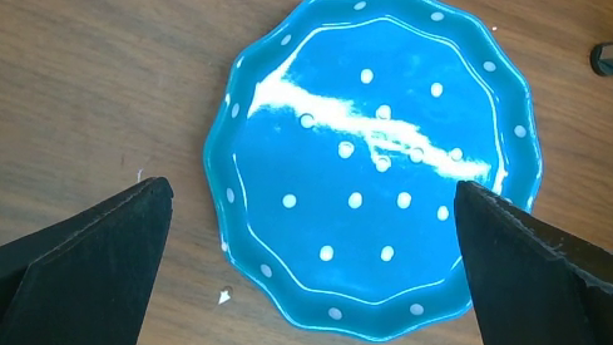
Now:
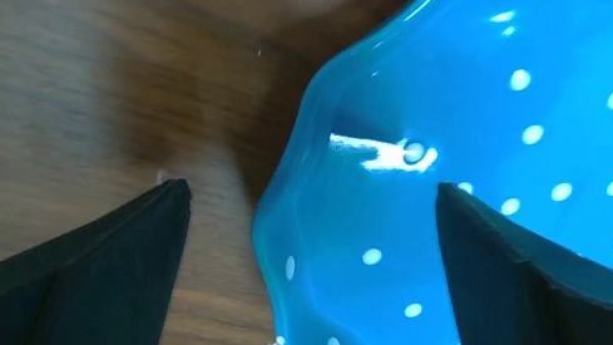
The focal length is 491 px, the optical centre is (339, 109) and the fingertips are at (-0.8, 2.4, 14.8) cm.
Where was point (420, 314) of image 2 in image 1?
[332, 258]
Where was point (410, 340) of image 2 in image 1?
[328, 279]
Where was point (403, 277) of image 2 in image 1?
[315, 221]
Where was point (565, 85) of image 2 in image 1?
[398, 80]
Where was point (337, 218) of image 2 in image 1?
[262, 167]
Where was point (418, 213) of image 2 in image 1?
[317, 167]
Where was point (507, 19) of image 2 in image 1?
[351, 39]
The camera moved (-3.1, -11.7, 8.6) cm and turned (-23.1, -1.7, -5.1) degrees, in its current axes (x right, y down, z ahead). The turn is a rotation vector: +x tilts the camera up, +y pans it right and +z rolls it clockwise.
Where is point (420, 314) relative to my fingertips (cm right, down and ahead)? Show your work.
In image 1: (332, 258)
Lens distortion: small
With the camera's turn undone = (332, 258) rotated by (23.1, 1.7, 5.1) degrees = (343, 55)
Shift in y = 55 − 314 = -259 px
Pixels from centre = 55 − 109 = -54 px
Depth = (focal length × move down − pixels from centre × move ahead) / shift = (491 × (-11.7) − (-54) × 8.6) / (-259) = (-5744.7 − (-464.4)) / (-259) = -5280.3 / (-259) = 20.4 cm
Right of the camera = (x − centre x) × depth / focal length = (420 − 339) × 20.4 / 491 = 3.4 cm
Down from the camera = (y − centre y) × depth / focal length = (314 − 109) × 20.4 / 491 = 8.5 cm
From the fingertips = (right, down, depth) − fingertips = (3.4, 8.5, 20.4) − (-0.8, 2.4, 14.8) = (4.2, 6.1, 5.6) cm
Between the fingers? no
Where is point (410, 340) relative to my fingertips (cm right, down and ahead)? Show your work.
In image 1: (328, 279)
Lens distortion: small
With the camera's turn undone = (328, 279) rotated by (23.1, 1.7, 5.1) degrees = (337, 74)
Shift in y = 74 − 340 = -266 px
Pixels from centre = 74 − 109 = -35 px
Depth = (focal length × move down − pixels from centre × move ahead) / shift = (491 × (-11.7) − (-35) × 8.6) / (-266) = (-5744.7 − (-301)) / (-266) = -5443.7 / (-266) = 20.5 cm
Right of the camera = (x − centre x) × depth / focal length = (410 − 339) × 20.5 / 491 = 3.0 cm
Down from the camera = (y − centre y) × depth / focal length = (340 − 109) × 20.5 / 491 = 9.6 cm
From the fingertips = (right, down, depth) − fingertips = (3.0, 9.6, 20.5) − (-0.8, 2.4, 14.8) = (3.8, 7.2, 5.7) cm
Between the fingers? no
